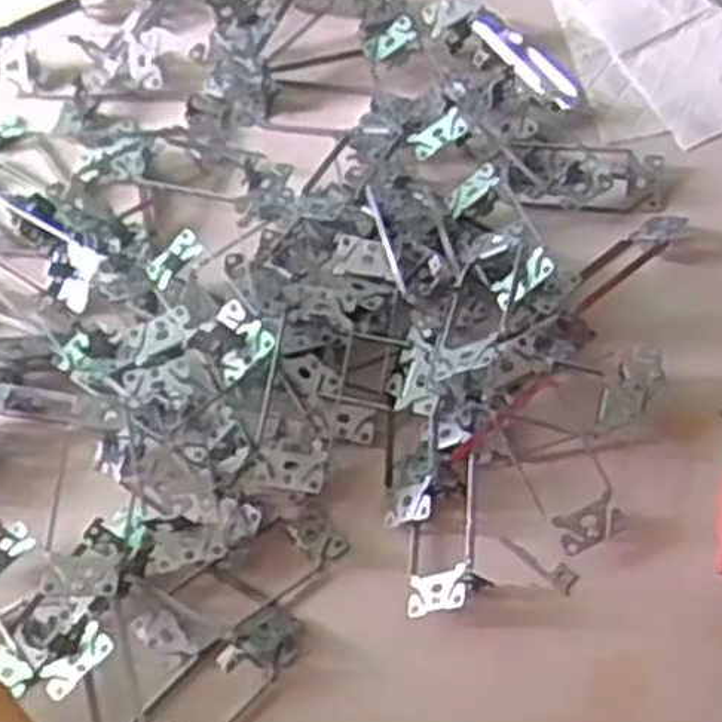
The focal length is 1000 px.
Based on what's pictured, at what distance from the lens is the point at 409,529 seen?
19.37 inches

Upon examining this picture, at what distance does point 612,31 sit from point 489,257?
20.6cm

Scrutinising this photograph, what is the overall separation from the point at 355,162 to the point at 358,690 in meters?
0.302

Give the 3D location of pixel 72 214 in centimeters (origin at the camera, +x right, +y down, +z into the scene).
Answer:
(-15.8, -7.9, 59.8)

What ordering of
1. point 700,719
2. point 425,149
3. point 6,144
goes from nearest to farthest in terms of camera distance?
point 700,719 → point 425,149 → point 6,144

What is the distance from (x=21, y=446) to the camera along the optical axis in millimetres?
558

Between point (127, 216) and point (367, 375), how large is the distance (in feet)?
0.604

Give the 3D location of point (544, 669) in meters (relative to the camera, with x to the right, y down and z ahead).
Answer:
(0.085, 0.144, 0.449)

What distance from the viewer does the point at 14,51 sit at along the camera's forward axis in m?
0.684

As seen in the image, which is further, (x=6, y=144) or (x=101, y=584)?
(x=6, y=144)

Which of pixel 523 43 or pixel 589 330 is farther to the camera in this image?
pixel 523 43

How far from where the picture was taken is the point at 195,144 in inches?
24.91

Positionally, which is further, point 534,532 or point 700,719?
point 534,532

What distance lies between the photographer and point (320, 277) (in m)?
0.569

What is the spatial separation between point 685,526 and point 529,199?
0.213 m

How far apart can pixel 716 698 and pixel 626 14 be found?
42.6cm

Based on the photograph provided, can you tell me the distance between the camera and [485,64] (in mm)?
645

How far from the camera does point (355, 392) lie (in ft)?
1.745

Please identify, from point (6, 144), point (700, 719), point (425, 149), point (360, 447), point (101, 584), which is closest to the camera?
point (700, 719)

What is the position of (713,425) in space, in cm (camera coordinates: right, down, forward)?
(18.1, 3.2, 49.7)

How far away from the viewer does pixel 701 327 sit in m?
0.525

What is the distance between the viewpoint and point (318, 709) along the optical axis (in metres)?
0.461

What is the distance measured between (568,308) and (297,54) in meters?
0.264
